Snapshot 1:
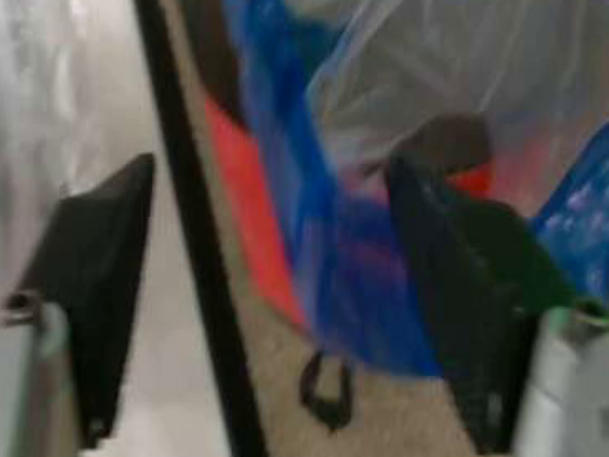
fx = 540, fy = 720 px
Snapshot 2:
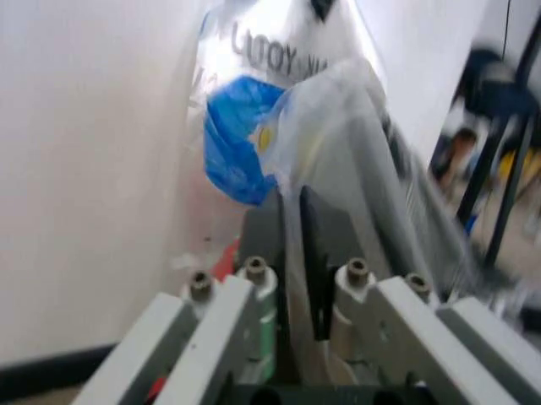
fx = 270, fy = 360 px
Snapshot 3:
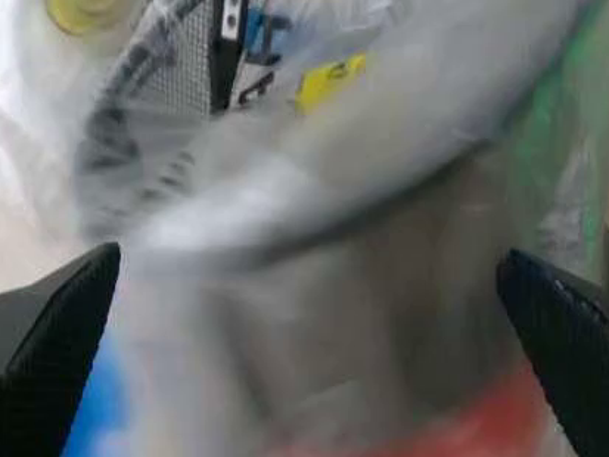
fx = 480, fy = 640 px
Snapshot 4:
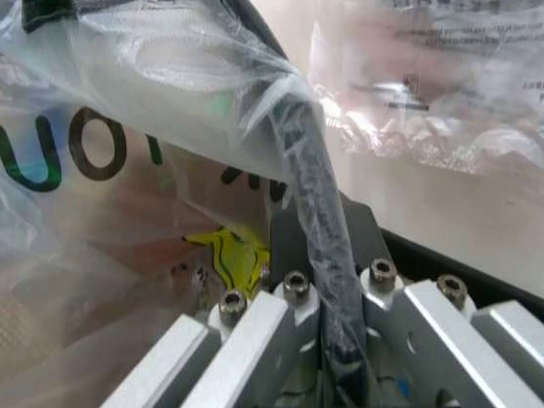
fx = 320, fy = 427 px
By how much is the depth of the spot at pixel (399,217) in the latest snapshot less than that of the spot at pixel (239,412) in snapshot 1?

119 mm

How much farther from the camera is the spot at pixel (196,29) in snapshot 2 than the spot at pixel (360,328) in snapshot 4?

278 mm

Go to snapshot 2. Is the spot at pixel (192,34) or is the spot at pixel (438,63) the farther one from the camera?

the spot at pixel (438,63)

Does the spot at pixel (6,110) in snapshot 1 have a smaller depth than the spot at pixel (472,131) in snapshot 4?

nope

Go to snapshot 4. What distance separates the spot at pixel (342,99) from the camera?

352 mm

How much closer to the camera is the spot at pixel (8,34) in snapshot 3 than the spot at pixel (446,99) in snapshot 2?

354 mm

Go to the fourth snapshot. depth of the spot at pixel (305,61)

460 mm

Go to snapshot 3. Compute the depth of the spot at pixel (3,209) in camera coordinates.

383 mm

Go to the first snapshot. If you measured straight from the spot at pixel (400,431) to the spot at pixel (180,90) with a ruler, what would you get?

401 mm

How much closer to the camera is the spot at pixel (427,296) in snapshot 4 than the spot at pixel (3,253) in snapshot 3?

304 mm

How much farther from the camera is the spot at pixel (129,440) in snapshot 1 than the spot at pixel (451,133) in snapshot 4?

186 mm

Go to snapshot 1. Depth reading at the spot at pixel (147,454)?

478 mm

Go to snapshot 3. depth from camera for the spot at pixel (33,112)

352 mm

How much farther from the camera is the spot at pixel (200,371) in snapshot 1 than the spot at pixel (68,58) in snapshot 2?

244 mm

